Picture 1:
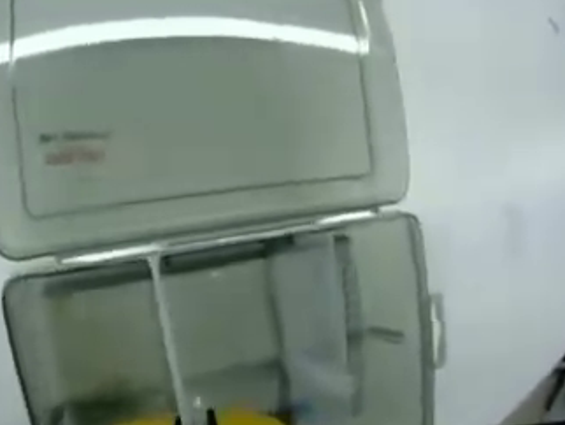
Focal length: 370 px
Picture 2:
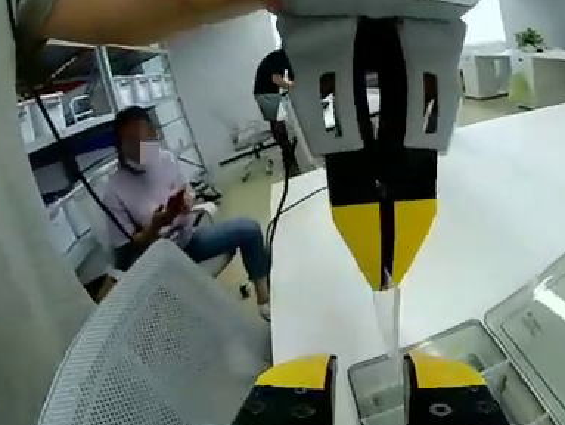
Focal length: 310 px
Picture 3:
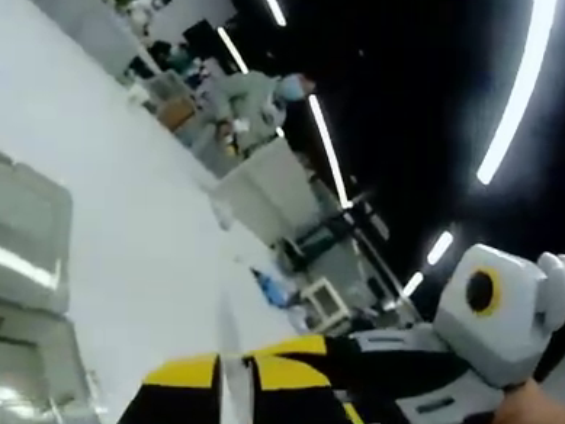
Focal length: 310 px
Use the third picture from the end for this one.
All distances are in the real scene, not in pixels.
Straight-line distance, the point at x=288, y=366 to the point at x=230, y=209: 87 millimetres.
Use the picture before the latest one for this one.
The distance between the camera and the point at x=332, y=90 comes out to 121 millimetres.
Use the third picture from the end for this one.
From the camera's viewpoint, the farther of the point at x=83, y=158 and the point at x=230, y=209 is the point at x=230, y=209.
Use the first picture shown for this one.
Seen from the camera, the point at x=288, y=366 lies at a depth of 171 millimetres.
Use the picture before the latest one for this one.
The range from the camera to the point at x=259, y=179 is 3621 millimetres.
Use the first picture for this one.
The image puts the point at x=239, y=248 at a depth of 168 millimetres.
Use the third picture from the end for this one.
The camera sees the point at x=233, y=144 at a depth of 134 millimetres.
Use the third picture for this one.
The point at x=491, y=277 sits 139 millimetres from the camera.
